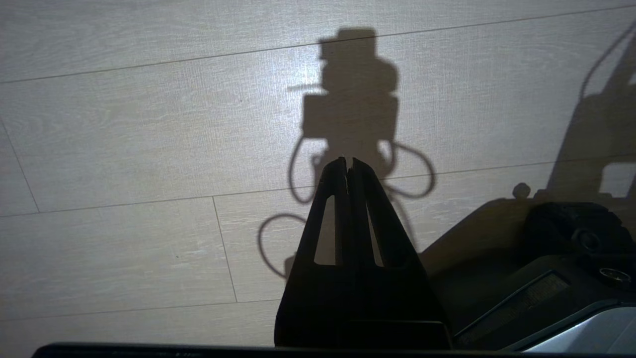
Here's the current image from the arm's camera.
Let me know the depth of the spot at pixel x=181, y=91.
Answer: I'd say 44.5 centimetres.
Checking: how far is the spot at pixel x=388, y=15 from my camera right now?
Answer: 41.1 centimetres or so.
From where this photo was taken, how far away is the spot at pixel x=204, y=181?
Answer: 48.4 centimetres or so.
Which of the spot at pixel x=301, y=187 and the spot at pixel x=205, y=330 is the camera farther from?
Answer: Farther: the spot at pixel x=205, y=330
